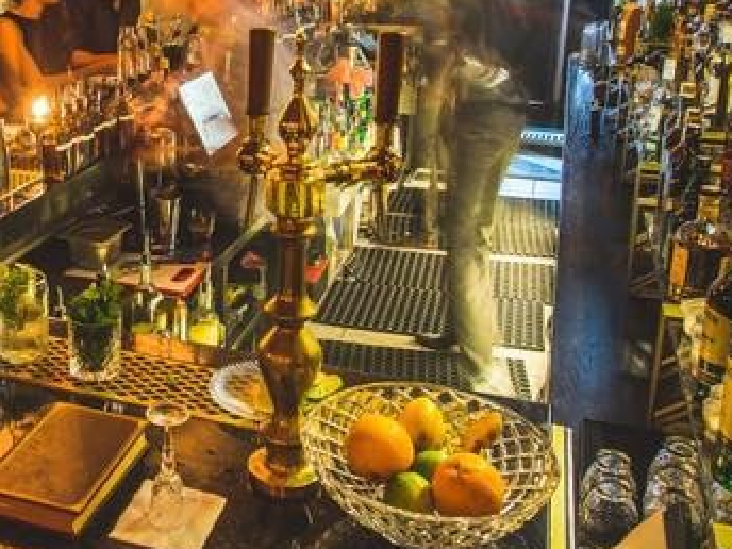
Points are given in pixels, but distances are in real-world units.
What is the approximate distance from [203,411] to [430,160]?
13.8 feet

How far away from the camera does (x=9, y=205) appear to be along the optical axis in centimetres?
276

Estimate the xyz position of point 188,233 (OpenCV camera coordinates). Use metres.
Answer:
(-0.64, -0.15, 3.22)

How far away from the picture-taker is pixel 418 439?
1.57 m

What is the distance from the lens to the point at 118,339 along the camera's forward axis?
6.10 ft

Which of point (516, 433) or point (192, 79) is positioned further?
point (192, 79)

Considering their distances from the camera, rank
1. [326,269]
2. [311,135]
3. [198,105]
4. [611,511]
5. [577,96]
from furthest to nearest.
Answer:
[577,96] → [326,269] → [198,105] → [611,511] → [311,135]

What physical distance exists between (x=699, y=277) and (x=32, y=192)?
1936mm

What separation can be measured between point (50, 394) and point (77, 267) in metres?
1.13

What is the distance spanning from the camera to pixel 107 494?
147 cm

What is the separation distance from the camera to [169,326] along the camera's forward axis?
2.63m

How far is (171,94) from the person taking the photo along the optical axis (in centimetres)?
363

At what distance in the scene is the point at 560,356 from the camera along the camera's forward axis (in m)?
2.95

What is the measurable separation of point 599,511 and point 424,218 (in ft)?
13.9

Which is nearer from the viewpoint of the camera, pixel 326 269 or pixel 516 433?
pixel 516 433

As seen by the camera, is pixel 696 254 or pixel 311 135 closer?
pixel 311 135

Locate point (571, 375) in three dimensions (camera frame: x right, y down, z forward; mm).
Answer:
(538, 271, 2877)

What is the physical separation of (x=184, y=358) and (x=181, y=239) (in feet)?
4.14

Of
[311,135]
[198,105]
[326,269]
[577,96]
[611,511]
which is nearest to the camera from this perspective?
[311,135]

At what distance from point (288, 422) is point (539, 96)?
9.48 metres

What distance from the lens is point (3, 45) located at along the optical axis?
425cm

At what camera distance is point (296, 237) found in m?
1.46

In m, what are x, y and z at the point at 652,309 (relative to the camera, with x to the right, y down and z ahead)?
(0.87, 0.09, 3.32)
